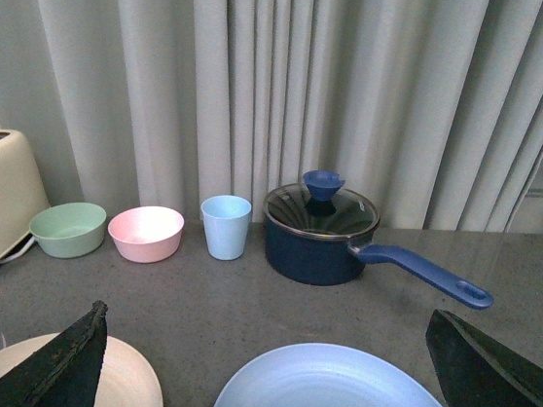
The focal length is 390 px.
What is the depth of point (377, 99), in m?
0.578
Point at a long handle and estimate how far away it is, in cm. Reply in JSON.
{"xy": [449, 282], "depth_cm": 41.5}
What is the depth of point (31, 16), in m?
0.576
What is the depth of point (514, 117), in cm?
56.2
